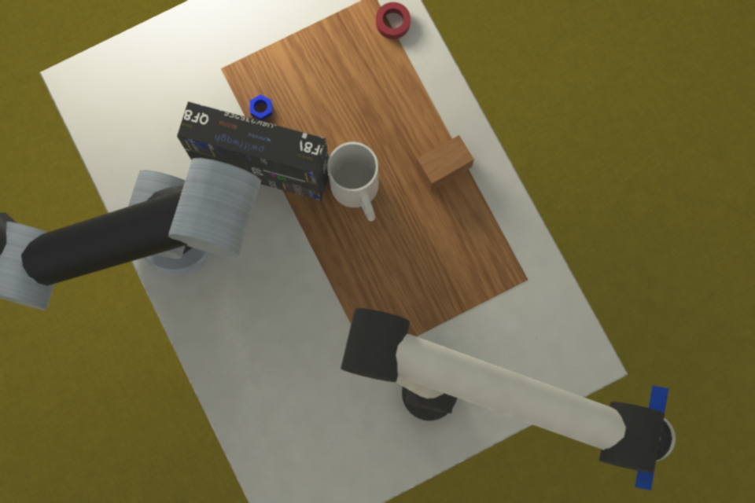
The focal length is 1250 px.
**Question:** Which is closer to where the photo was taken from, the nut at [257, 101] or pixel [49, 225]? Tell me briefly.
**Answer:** Going with the nut at [257, 101].

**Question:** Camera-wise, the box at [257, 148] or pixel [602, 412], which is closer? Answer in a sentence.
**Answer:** It's pixel [602, 412].

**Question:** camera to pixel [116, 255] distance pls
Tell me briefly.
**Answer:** 158 centimetres, roughly.

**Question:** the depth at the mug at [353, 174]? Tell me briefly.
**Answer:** 186 centimetres from the camera.

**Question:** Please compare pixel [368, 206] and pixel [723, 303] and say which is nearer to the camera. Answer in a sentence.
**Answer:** That would be pixel [368, 206].

